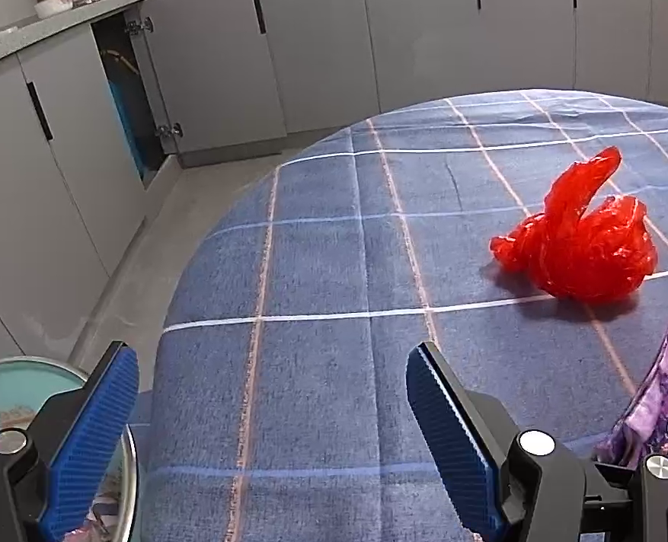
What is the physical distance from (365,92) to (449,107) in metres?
1.37

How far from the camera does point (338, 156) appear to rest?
1.292 ft

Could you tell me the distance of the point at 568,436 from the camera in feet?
0.59

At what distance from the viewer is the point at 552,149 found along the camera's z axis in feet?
1.25

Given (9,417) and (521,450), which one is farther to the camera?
(9,417)

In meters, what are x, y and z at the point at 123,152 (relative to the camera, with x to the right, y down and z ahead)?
(-0.649, -0.365, 1.323)

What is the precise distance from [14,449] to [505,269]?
0.861ft

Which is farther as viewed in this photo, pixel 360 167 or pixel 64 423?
pixel 360 167

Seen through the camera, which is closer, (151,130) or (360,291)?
(360,291)

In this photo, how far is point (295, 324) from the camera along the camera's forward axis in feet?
0.81

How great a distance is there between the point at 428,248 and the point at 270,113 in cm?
161.7

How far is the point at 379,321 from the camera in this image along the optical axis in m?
0.25

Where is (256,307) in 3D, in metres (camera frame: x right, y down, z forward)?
(-0.043, 0.021, 0.260)

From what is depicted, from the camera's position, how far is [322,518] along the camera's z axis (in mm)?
159

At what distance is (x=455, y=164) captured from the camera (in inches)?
14.72

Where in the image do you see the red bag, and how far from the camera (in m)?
[578, 245], 0.216 m

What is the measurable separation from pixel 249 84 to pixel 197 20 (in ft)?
1.07

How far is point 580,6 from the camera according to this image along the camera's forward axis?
4.875 feet
